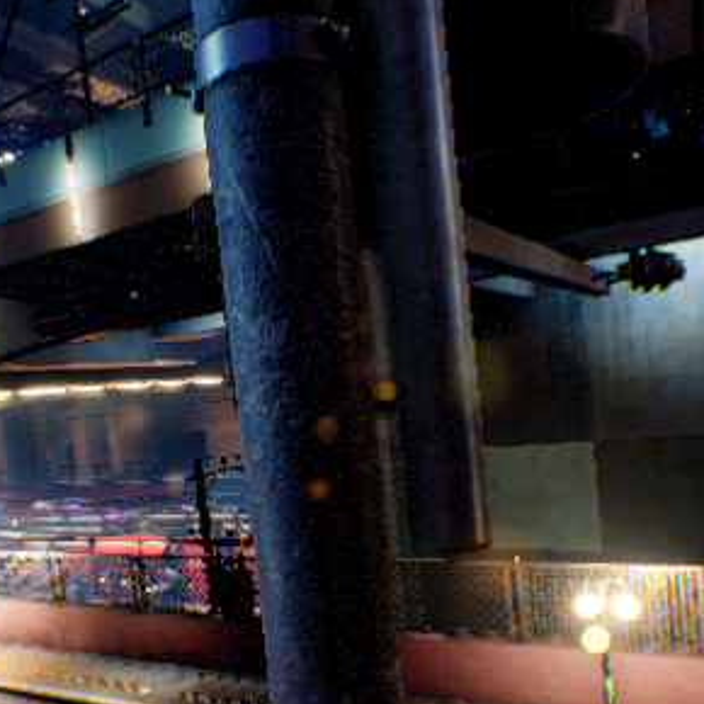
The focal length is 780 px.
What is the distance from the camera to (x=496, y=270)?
2188 mm

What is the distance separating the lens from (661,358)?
21358mm

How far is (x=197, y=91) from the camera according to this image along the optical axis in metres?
1.20

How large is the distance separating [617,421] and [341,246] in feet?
71.7

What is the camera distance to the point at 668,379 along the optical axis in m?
21.3

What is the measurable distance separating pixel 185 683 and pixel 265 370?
14.0 meters

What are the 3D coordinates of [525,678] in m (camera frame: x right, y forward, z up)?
(2.52, 11.42, -4.88)

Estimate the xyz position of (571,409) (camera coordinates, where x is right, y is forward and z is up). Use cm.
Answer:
(580, 2227, -173)

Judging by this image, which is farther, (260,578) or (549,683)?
(549,683)

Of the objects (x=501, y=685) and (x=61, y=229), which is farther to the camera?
(x=61, y=229)

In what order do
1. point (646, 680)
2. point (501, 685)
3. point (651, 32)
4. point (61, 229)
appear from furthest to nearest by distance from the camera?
1. point (61, 229)
2. point (651, 32)
3. point (501, 685)
4. point (646, 680)

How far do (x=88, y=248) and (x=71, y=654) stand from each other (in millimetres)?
9814

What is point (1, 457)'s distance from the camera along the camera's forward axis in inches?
2399

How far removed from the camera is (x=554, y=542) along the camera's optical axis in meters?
22.4

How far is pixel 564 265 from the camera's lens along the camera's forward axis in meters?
2.71

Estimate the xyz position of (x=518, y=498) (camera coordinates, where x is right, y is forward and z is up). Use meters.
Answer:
(4.62, 22.84, -4.35)

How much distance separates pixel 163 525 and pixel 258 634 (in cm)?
3028

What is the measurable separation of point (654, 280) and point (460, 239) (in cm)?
194

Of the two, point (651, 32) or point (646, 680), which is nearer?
point (646, 680)

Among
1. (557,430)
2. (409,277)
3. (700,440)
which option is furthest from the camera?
(557,430)

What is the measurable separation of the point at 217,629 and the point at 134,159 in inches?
415

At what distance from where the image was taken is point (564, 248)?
2903mm

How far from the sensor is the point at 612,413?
21.8 meters
